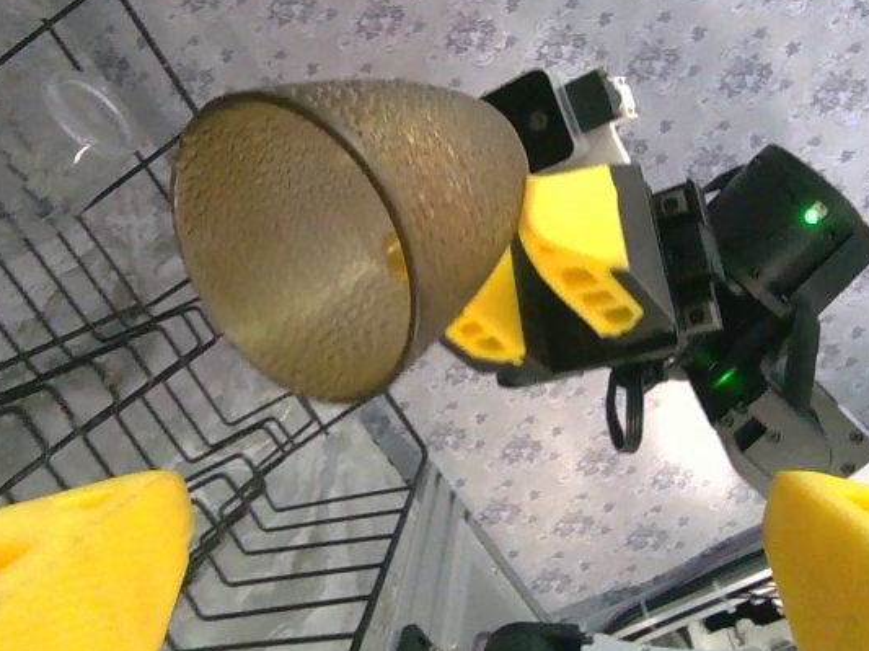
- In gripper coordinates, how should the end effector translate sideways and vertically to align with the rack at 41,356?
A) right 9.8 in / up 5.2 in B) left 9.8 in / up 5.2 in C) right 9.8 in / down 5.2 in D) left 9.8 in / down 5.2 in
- D) left 9.8 in / down 5.2 in
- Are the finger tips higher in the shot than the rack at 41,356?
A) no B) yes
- A) no
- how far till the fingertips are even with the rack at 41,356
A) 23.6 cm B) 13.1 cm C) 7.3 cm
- A) 23.6 cm
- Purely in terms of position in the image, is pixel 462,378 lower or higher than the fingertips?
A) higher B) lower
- A) higher
